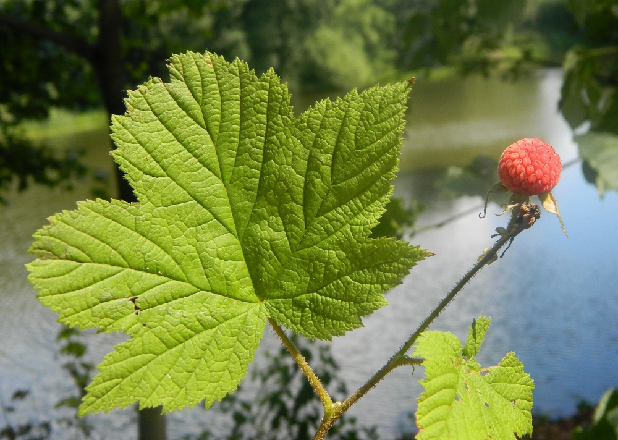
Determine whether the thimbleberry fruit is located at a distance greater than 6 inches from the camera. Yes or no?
Yes.
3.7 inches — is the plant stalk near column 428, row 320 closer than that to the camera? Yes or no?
No.
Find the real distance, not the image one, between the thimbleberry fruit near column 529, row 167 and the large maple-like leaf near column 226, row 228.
Approximately 3.3 inches.
